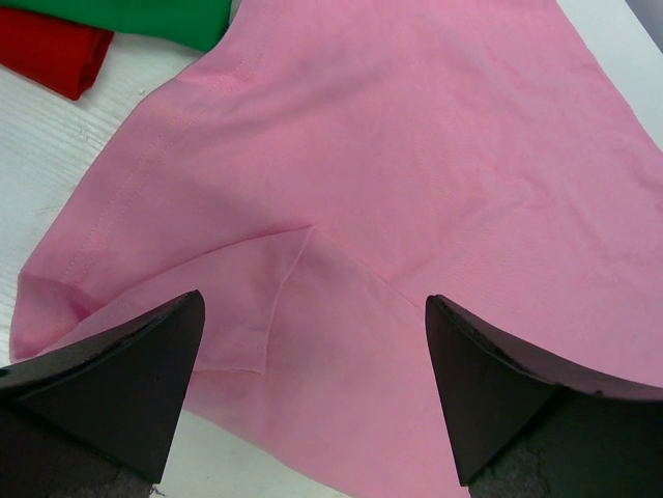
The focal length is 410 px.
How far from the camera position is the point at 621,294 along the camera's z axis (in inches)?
12.94

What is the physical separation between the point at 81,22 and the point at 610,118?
33.7 cm

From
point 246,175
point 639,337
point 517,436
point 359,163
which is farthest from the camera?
point 639,337

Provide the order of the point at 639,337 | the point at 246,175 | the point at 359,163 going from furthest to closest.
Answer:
the point at 639,337, the point at 359,163, the point at 246,175

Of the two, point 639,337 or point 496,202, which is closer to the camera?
point 496,202

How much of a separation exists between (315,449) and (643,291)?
0.990ft

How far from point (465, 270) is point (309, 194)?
118mm

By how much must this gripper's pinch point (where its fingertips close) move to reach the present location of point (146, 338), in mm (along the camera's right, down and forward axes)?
(-42, 5, -46)

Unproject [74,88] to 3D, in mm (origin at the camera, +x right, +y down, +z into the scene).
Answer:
(-104, -67, 164)

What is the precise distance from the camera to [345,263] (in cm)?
23.6

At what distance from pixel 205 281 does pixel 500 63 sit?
0.225 meters

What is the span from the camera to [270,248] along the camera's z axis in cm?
21.9

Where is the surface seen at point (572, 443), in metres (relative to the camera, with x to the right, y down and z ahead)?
(0.036, 0.028, 0.060)

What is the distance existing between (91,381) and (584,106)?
33.7 cm

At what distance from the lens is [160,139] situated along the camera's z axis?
0.632 ft

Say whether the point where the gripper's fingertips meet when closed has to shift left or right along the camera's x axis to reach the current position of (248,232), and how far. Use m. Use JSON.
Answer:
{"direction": "left", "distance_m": 0.038}

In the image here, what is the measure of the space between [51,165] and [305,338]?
0.495 feet

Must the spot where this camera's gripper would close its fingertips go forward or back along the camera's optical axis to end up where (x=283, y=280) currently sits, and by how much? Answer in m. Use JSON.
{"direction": "forward", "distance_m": 0.074}

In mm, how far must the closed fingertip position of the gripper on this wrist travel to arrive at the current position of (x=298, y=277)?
79

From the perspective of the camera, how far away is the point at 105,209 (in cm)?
18.9

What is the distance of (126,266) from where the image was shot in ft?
0.642

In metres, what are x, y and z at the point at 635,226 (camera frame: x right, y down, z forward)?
(0.247, -0.022, 0.325)

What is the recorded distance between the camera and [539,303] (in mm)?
296

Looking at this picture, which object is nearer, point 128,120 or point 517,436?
point 517,436

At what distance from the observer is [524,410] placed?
7.4 centimetres

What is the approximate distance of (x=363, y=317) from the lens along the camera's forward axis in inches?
9.65

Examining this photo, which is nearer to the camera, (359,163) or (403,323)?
(359,163)
